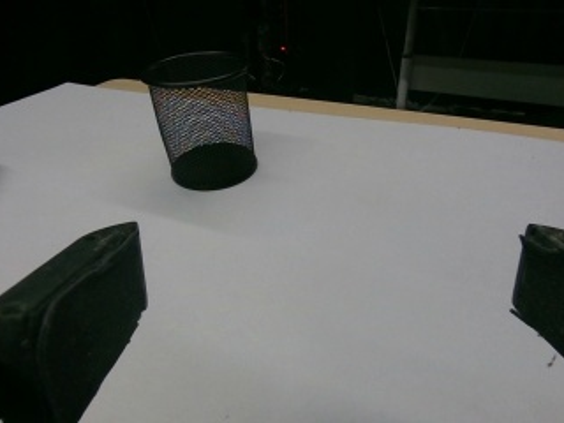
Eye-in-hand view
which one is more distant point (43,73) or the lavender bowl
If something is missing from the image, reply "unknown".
unknown
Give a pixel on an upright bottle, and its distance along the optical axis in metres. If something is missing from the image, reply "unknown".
unknown
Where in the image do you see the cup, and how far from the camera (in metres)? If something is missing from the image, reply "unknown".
(205,118), 0.306 m
